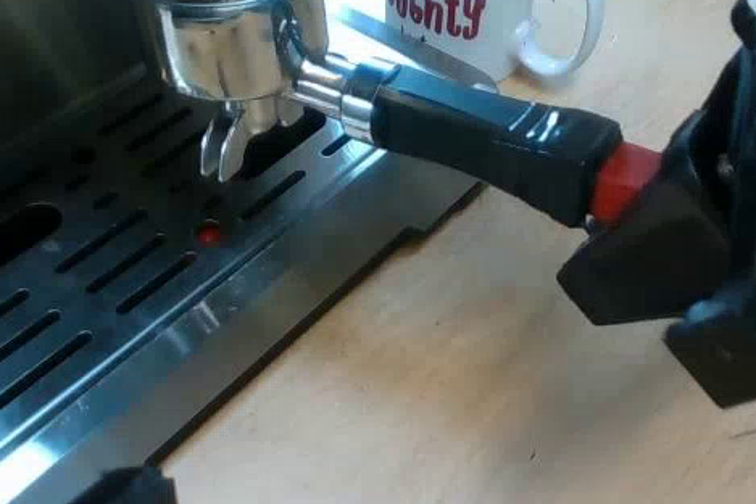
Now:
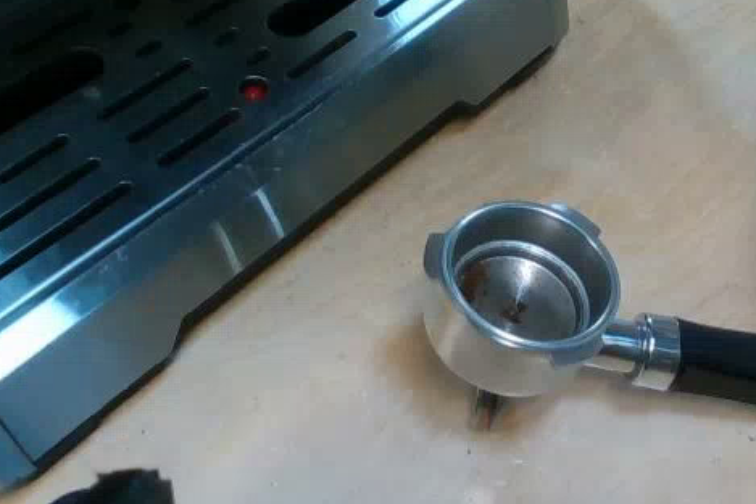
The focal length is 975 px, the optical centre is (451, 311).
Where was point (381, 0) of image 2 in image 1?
[327, 141]
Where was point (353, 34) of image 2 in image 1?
[302, 173]
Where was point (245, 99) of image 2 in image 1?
[201, 242]
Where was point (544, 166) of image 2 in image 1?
[493, 283]
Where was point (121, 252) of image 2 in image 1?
[82, 401]
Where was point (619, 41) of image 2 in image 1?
hidden
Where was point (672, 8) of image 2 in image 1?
hidden
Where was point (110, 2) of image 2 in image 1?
[67, 157]
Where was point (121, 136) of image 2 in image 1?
[80, 286]
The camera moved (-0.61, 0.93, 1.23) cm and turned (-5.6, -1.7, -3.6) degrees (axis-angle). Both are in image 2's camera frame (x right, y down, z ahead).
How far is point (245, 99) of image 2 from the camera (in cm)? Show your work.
Match in image 1: (201, 242)
Lens distortion: small
Corrected for the turn = (201, 242) rotated by (5.6, 1.7, 3.6) degrees = (237, 131)
Parallax in y = 131 - 99 = 32 px
Pixels from centre = 131 - 311 = -180 px
Depth = (focal length * move down - pixels from centre * move ahead) / parallax = (975 * 0.93 - (-180) * 1.23) / 32 = (906.75 - (-221.4)) / 32 = 1128.15 / 32 = 35.3 cm
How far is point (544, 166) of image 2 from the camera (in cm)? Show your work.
Match in image 1: (493, 283)
Lens distortion: small
Corrected for the turn = (493, 283) rotated by (5.6, 1.7, 3.6) degrees = (527, 191)
Parallax in y = 191 - 166 = 25 px
Pixels from centre = 191 - 311 = -120 px
Depth = (focal length * move down - pixels from centre * move ahead) / parallax = (975 * 0.93 - (-120) * 1.23) / 25 = (906.75 - (-147.6)) / 25 = 1054.35 / 25 = 42.2 cm
